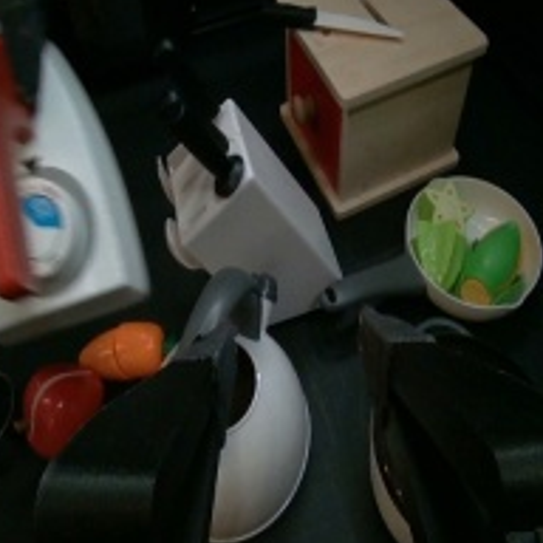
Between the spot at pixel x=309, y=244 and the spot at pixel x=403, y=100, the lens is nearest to the spot at pixel x=309, y=244.
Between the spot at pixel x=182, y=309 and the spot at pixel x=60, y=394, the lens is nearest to the spot at pixel x=60, y=394.
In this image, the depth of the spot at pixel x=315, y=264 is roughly 39 centimeters.
